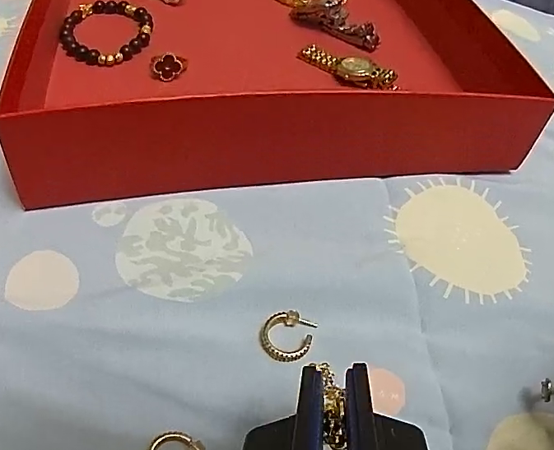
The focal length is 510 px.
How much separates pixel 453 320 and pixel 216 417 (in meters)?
0.097

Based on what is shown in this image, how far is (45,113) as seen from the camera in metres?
0.159

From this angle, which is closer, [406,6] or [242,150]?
[242,150]

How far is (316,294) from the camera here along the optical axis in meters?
0.186

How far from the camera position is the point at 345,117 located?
7.63 inches

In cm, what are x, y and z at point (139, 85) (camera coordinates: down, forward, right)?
(-7.1, 25.0, -7.2)

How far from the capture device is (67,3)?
28.8 cm

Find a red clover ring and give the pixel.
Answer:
[171,67]

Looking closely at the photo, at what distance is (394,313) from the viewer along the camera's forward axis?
0.608 ft

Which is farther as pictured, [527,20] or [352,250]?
[527,20]

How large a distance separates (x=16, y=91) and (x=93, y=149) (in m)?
0.047

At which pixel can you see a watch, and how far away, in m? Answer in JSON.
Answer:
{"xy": [352, 67], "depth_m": 0.268}

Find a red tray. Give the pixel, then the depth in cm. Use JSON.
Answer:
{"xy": [253, 141], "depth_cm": 19.5}

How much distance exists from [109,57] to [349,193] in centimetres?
14.8

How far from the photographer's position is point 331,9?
0.958 feet

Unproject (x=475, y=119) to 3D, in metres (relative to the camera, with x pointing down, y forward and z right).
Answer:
(-0.047, 0.208, 0.086)

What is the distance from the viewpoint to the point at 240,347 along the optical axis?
16.9cm

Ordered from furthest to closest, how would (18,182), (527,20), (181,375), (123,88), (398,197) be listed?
1. (527,20)
2. (123,88)
3. (398,197)
4. (18,182)
5. (181,375)

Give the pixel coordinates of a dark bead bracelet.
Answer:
(105, 34)

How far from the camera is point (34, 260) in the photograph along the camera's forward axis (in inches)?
7.02

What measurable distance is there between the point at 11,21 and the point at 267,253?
240 millimetres
